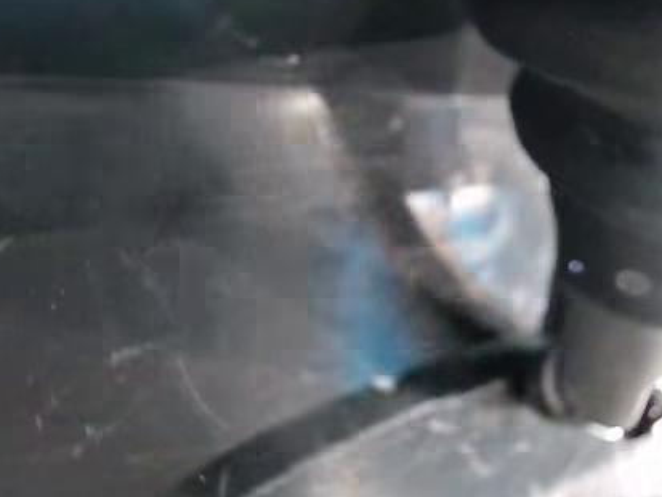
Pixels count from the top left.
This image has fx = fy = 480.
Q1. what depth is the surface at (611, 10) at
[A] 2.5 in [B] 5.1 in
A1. [A] 2.5 in

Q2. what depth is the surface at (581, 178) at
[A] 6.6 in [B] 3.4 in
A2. [B] 3.4 in

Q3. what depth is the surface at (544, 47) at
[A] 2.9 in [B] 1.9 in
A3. [A] 2.9 in

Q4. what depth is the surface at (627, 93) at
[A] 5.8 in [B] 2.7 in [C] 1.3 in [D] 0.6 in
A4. [B] 2.7 in

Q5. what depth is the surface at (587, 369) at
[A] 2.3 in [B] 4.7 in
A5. [B] 4.7 in

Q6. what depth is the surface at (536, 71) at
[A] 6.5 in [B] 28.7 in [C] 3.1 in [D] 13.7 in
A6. [C] 3.1 in

